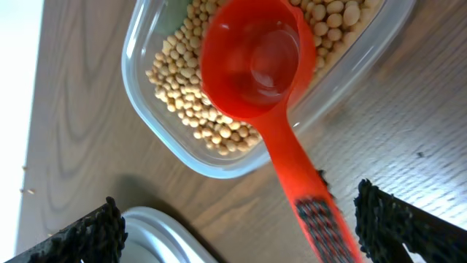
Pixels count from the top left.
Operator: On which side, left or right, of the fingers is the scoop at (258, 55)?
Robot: right
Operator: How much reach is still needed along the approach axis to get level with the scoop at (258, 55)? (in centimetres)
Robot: 7.6
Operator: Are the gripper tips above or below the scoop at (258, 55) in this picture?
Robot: below
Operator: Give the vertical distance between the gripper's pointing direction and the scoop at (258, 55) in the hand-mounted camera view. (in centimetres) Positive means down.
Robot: -5.3
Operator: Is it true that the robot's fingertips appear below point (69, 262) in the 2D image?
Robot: no
